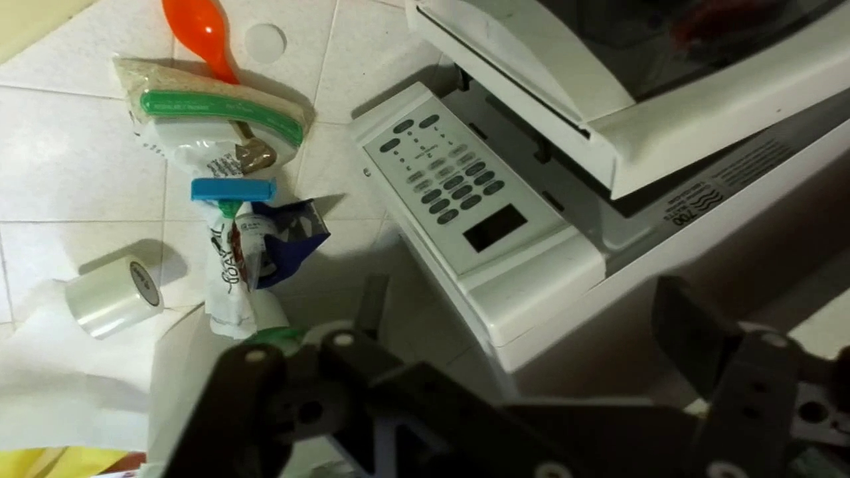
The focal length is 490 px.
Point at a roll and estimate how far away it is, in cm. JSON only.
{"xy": [113, 297], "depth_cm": 39.2}
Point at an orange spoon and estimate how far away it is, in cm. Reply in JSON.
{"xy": [204, 35], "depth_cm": 33.6}
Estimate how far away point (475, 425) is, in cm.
8.1
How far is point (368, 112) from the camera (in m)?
0.415
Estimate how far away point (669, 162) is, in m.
0.250
